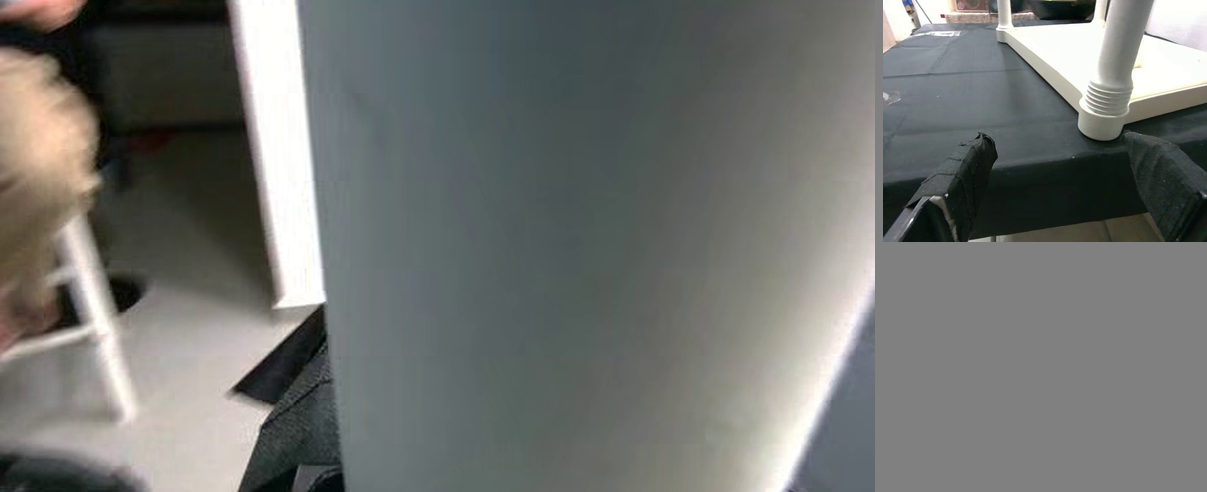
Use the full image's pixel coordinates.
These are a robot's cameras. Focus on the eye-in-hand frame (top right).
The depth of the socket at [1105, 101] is 8.6 in.
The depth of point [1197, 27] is 23.7 in.
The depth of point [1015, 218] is 9.6 in.
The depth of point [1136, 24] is 7.1 in.
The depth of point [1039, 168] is 8.8 in.
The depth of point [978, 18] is 45.4 in.
